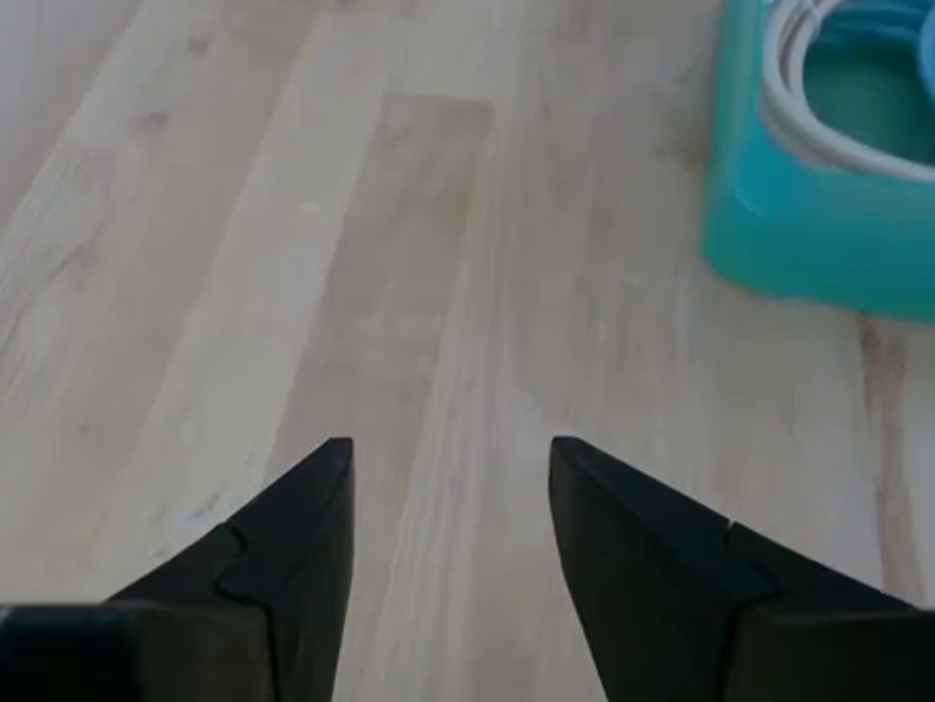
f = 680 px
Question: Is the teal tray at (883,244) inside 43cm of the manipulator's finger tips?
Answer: yes

